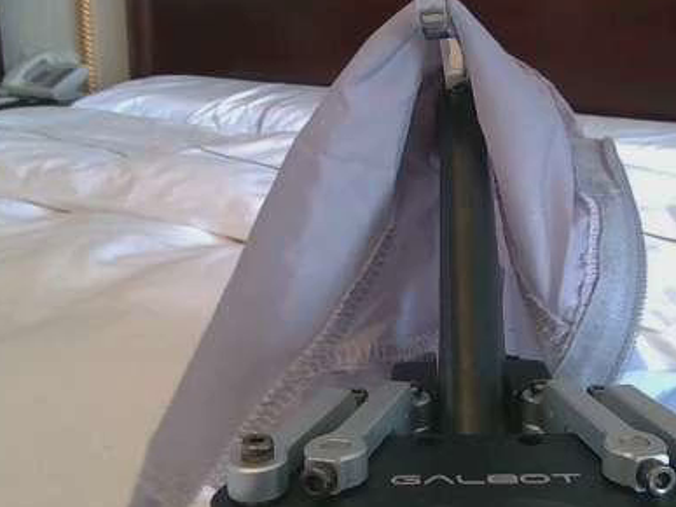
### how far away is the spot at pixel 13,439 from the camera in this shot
0.504 meters

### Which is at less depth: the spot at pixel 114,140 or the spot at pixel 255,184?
The spot at pixel 255,184

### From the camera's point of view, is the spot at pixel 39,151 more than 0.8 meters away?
Yes

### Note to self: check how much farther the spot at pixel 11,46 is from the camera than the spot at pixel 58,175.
1.404 meters

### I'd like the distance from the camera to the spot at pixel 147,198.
0.981 meters

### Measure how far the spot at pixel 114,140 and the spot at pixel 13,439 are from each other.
0.825 meters

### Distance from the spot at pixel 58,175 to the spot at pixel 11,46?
1.679 meters

